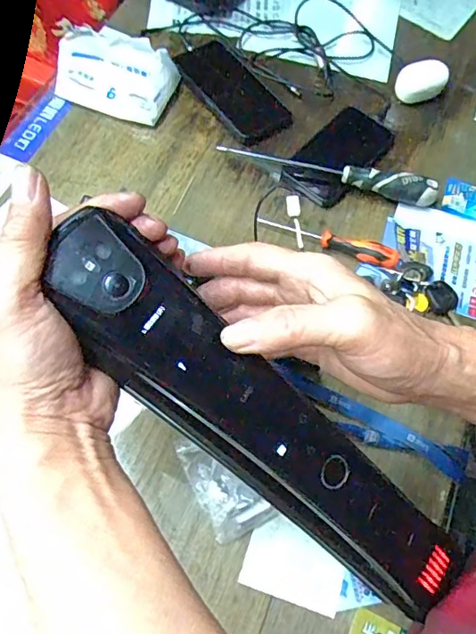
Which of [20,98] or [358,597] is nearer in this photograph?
[358,597]

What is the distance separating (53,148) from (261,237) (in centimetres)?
27.8

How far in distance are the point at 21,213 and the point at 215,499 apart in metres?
0.298

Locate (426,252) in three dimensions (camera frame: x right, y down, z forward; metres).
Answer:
(0.213, -0.073, 0.568)

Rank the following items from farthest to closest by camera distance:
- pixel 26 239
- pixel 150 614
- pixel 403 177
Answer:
pixel 403 177 → pixel 26 239 → pixel 150 614

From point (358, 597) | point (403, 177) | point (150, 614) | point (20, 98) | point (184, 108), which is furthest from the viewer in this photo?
point (20, 98)

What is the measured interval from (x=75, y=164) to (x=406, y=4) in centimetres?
56.0

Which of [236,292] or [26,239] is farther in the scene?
[236,292]

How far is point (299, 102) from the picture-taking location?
65.5 centimetres

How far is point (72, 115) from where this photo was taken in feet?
2.074

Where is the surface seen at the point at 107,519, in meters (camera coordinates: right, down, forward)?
(-0.059, 0.091, 0.226)

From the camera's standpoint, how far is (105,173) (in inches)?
23.87

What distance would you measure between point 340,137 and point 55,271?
500 millimetres

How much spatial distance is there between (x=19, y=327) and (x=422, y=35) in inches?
30.18

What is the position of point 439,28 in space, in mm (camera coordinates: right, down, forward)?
(300, -429, 748)

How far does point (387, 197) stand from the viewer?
0.582 metres

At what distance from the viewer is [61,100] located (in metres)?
0.651

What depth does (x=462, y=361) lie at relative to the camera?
10.08 inches

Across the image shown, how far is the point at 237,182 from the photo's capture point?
1.971 ft

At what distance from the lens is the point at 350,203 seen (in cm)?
58.8

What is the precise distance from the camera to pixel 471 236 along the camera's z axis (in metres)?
0.582

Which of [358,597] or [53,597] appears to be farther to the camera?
[358,597]

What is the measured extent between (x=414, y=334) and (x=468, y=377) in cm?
3.9
